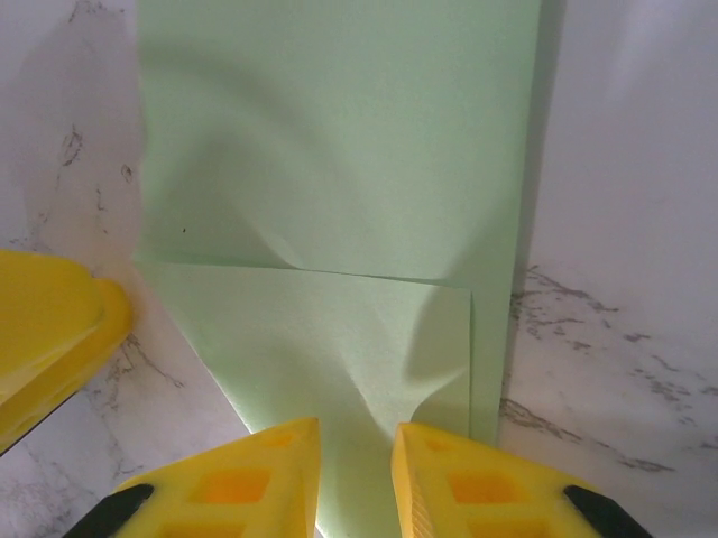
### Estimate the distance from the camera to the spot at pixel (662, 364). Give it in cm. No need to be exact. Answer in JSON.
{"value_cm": 7}

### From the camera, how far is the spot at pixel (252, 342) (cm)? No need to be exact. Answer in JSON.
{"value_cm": 11}

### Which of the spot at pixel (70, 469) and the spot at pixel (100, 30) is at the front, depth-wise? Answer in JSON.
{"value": "spot at pixel (100, 30)"}

